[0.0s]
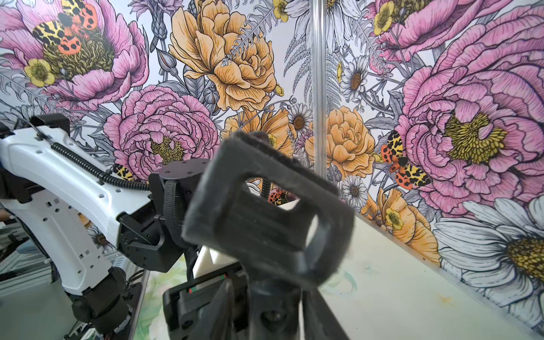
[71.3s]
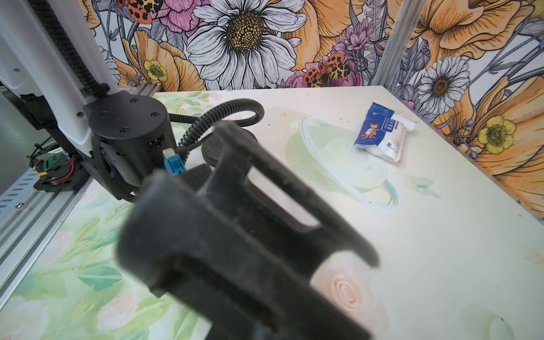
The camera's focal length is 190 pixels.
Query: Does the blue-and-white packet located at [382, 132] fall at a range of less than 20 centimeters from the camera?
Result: no
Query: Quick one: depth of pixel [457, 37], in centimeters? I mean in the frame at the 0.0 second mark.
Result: 36.1
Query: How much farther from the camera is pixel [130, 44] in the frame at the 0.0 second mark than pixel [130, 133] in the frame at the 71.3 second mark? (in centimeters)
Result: 37.4
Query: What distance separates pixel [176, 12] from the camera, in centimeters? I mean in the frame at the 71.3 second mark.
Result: 47.5
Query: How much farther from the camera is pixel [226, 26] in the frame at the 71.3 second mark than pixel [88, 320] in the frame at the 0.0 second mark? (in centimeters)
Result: 12.3
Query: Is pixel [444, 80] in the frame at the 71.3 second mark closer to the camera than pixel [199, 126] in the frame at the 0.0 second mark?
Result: yes
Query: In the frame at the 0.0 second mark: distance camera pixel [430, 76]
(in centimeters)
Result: 41.6
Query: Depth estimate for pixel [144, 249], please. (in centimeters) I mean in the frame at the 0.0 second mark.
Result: 21.7
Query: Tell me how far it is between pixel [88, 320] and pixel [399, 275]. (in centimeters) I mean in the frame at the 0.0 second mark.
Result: 68.8
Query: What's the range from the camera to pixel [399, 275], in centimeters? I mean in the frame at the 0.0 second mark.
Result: 46.7
